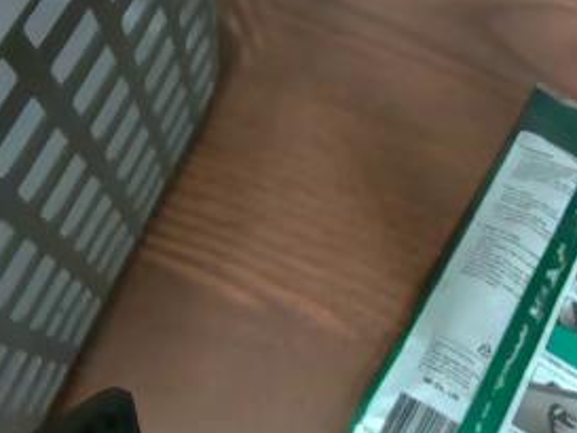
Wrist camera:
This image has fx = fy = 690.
Input: Say which is nearer to the lens: the point at [161, 199] or the point at [75, 28].
Output: point at [75, 28]
Input: I'd like to know which is nearer the camera: the point at [239, 45] or the point at [284, 355].
Output: point at [284, 355]
Input: please estimate depth for the point at [311, 294]
(in inches) Leave out the unit.
Output: 16.7
Input: What's the depth to the point at [337, 144] (inches)? Leave out the unit.
Output: 18.0
Input: How far away does the point at [328, 70] sit from the point where this was shot (inches)? Leave out the unit.
Output: 18.7
Input: Find the real distance, not the image one, between the point at [75, 28] and the point at [284, 355]. (in inches) Leave out the unit.
Output: 9.5
Input: Judging from the image, how far is the point at [311, 294] from the point at [337, 144] (inches)? Leave out the unit.
Output: 4.0
